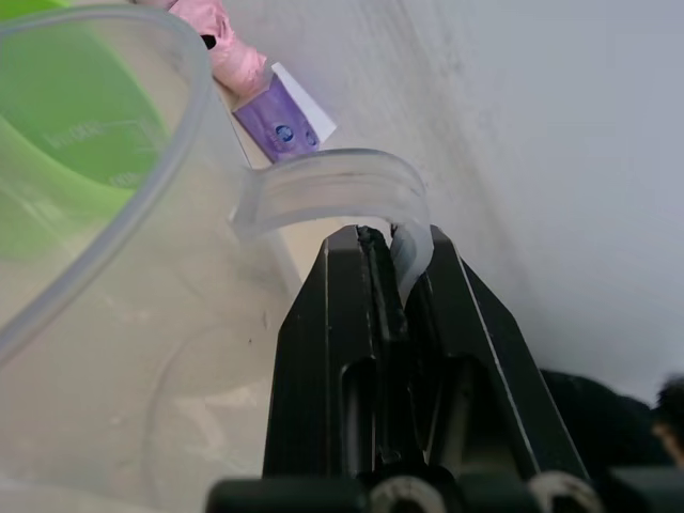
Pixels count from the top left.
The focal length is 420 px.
* **camera proximity point (x=435, y=74) vs point (x=533, y=215):** Point (x=435, y=74).
* **which nearer point (x=525, y=355) or point (x=446, y=160):** Point (x=525, y=355).
* **point (x=417, y=73) to point (x=435, y=74) straight line:** 2.9 cm.
* **distance from camera to point (x=510, y=183):** 75.8 cm.
* **point (x=417, y=73) depth from viewpoint:** 66.0 cm.
* **d(point (x=446, y=160), point (x=525, y=355)):** 71.6 cm.
* **point (x=436, y=98) depth from viewpoint:** 68.1 cm.
